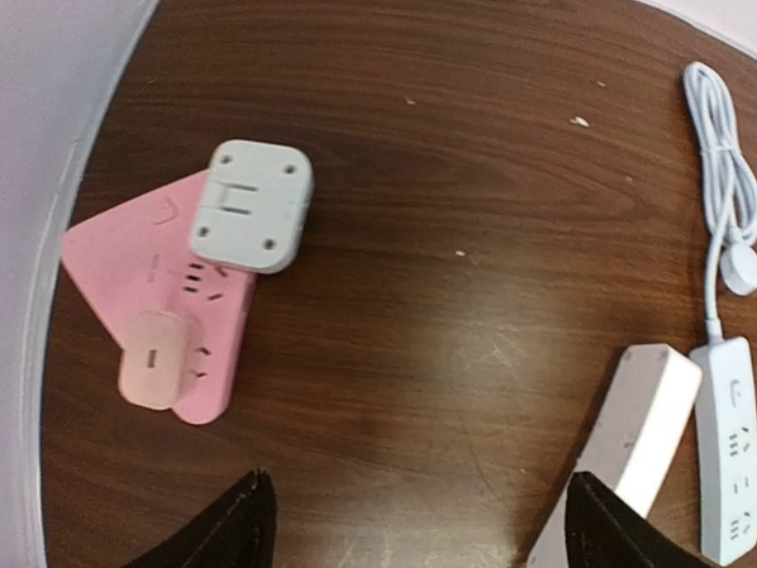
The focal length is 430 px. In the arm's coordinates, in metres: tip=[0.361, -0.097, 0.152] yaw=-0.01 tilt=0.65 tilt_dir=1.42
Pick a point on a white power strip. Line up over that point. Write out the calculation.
White power strip: at (727, 402)
Spot straight below the gripper: (393, 422)
Error right in the picture: about 0.225 m
Error up in the picture: about -0.003 m
Picture right, in the arm's axes = (cos(yaw), sin(yaw)) = (cos(-0.01), sin(-0.01)) = (1.000, -0.010)
Picture up, in the arm's axes = (-sin(yaw), cos(yaw)) = (0.010, 1.000)
Move = error right * picture right + error up * picture up = 0.225 * (1.000, -0.010) + (-0.003) * (0.010, 1.000) = (0.225, -0.005) m
New position = tip + move = (0.361, -0.097) + (0.225, -0.005) = (0.586, -0.102) m
Length of the move = sqrt(0.225^2 + (-0.005)^2) = 0.225 m
Lined up to begin with (within 0.02 m)? 0.225 >= 0.02, so no
